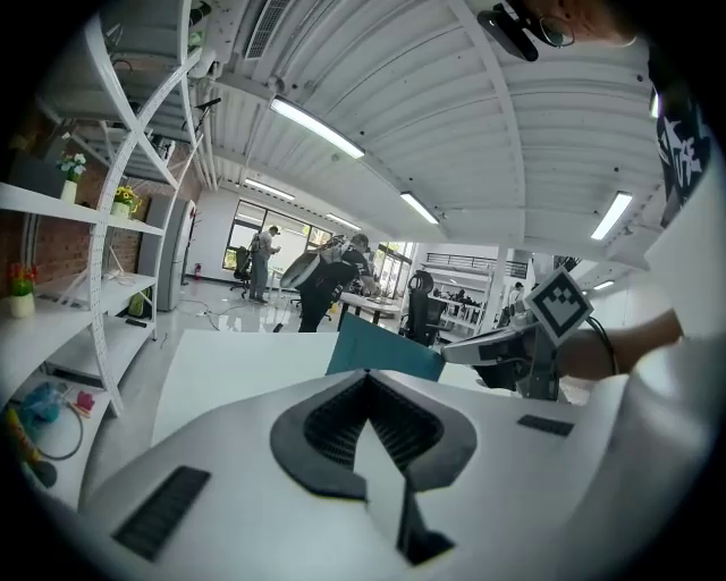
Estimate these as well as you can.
Compute the depth of point <397, 182> in camera coordinates. [feet] A rough figure will do. -> 9 ft
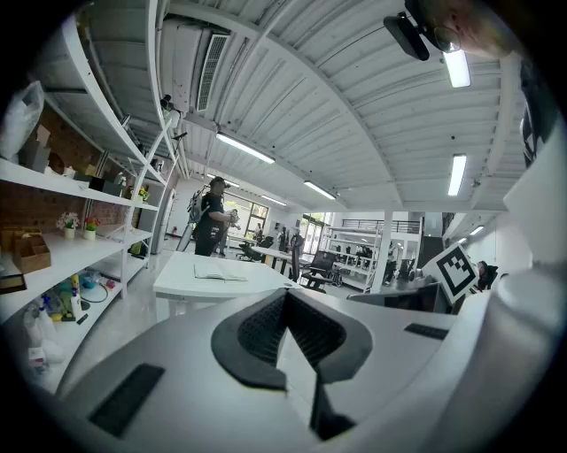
Compute the depth of point <176, 148> in camera coordinates. [feet] A rough figure will do. -> 5 ft
